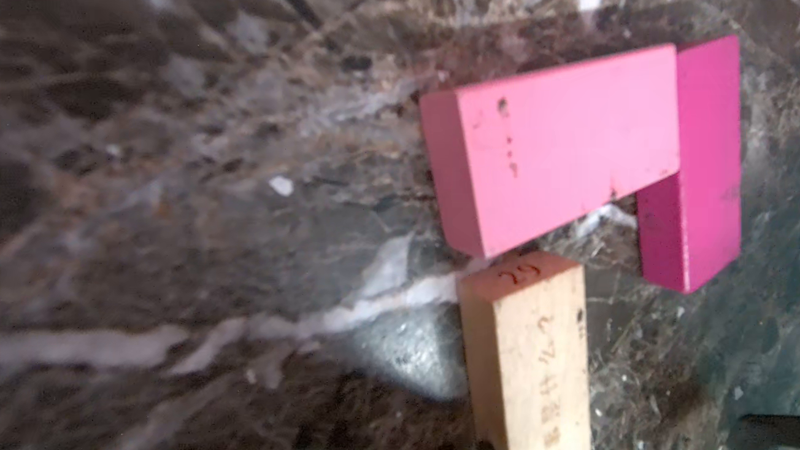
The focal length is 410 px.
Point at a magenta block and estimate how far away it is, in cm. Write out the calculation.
Pixel: (705, 159)
Edge pixels: (688, 48), (688, 292)
Size in the image = 292 - 48 = 244 px
Actual size ≈ 6.0 cm
Depth = focal length · actual size / size in the image = 410 · 6.0 / 244 = 10.1 cm
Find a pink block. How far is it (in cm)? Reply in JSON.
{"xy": [565, 147], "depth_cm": 8.1}
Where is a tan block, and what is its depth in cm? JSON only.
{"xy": [541, 396], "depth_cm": 9.0}
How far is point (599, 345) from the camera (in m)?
0.122
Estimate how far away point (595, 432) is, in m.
0.127
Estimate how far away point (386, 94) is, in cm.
7.6
